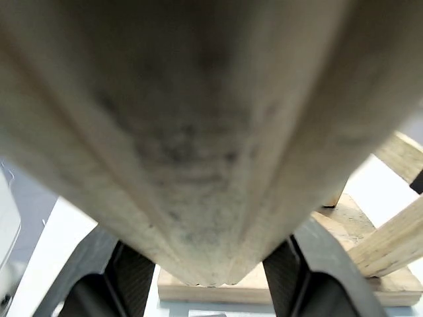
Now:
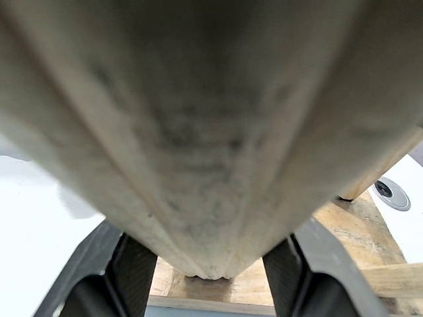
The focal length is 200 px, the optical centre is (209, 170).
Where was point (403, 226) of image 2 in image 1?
out of view
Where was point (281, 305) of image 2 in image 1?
on the gripper
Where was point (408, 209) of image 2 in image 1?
out of view
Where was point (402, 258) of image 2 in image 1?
out of view
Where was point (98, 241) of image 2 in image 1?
on the gripper
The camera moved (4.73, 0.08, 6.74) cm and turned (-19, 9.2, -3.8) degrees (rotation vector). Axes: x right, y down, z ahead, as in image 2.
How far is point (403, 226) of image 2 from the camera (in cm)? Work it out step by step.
Match in image 1: out of view, so can't triangulate
Depth ≈ 21.4 cm
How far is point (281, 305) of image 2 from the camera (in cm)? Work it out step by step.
Match in image 1: it moves with the camera, so can't triangulate
Depth ≈ 6.8 cm
